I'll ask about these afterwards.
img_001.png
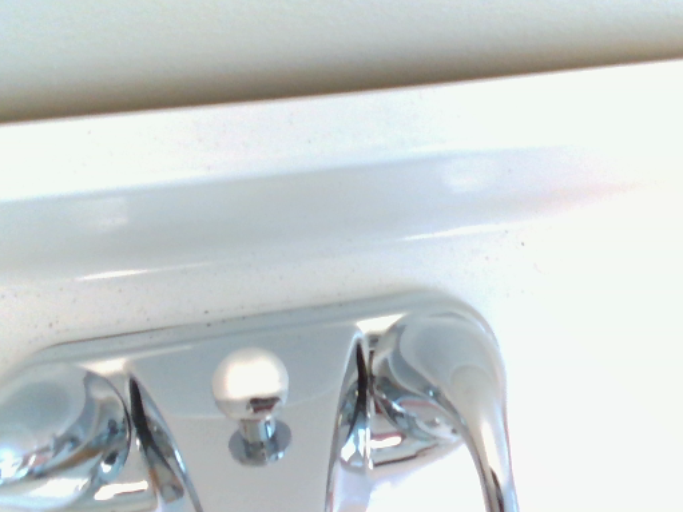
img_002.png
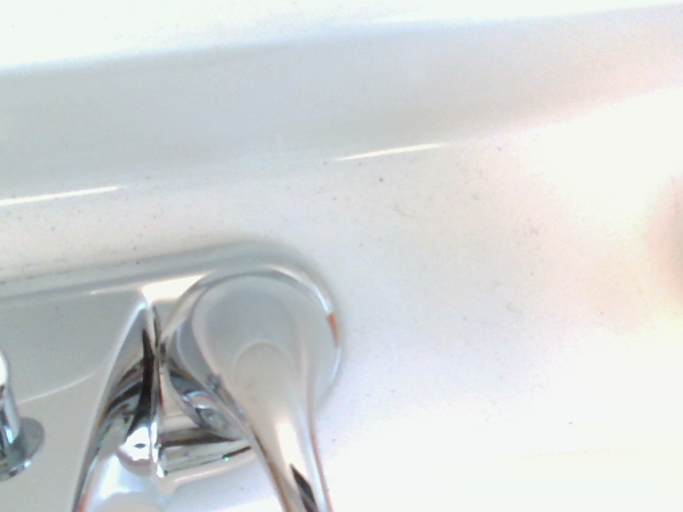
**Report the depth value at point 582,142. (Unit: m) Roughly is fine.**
0.19

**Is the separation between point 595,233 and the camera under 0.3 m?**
Yes.

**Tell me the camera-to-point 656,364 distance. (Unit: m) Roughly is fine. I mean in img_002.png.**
0.19

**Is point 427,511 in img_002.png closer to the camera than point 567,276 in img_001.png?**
Yes.

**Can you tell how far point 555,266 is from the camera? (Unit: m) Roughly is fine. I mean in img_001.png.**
0.23

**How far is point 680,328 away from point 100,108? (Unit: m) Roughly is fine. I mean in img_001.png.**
0.18

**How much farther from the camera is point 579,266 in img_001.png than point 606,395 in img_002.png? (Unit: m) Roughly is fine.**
0.05

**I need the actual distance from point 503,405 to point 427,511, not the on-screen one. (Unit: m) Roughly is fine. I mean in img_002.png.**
0.03

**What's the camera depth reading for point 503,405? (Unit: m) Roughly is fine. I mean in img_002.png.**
0.18

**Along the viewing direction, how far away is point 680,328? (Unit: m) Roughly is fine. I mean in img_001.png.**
0.23

